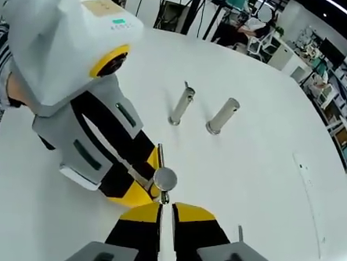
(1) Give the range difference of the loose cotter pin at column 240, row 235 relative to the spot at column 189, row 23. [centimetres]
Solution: Roughly -49.1 cm.
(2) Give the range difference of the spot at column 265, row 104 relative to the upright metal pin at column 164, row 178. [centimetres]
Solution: Roughly 26.8 cm.
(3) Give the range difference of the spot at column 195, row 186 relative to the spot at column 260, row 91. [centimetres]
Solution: Roughly -23.1 cm.
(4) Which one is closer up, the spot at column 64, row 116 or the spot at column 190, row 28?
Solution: The spot at column 64, row 116.
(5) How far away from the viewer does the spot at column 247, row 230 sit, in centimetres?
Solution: Roughly 18.3 cm.
